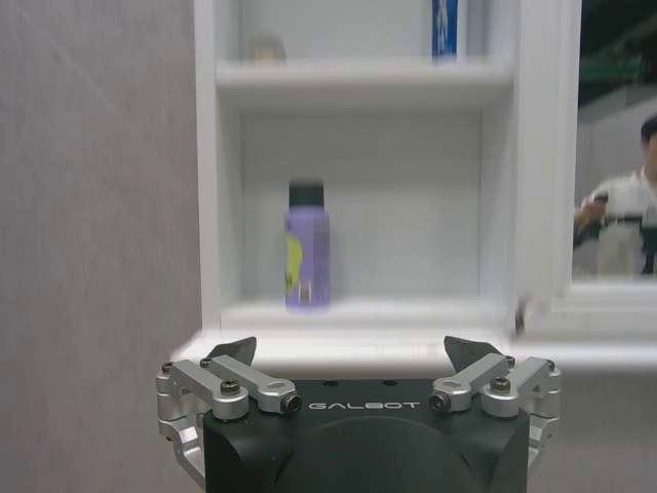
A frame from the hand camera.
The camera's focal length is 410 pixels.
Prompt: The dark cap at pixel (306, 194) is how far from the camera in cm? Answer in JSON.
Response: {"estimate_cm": 38.8}

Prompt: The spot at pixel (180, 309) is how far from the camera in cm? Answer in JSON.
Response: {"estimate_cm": 46.2}

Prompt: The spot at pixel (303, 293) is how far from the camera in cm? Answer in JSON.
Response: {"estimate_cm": 38.2}

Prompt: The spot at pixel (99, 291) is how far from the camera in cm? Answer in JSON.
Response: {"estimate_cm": 46.3}

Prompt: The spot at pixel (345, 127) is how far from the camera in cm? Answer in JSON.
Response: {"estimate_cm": 45.2}

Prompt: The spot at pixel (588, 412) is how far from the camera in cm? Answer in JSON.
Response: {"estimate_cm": 46.2}

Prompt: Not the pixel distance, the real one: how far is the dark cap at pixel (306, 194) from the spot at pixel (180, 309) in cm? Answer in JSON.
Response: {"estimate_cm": 20.7}

